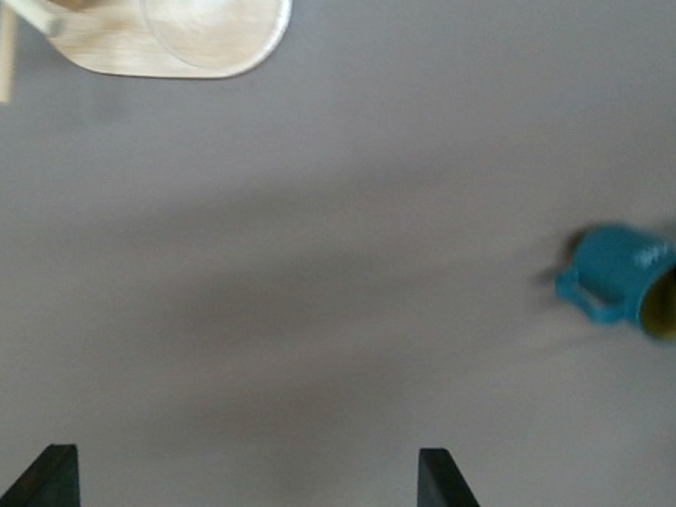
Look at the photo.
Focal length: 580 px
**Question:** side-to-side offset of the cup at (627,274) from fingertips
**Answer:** Right: 30 cm

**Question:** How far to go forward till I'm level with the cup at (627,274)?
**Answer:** 32 cm

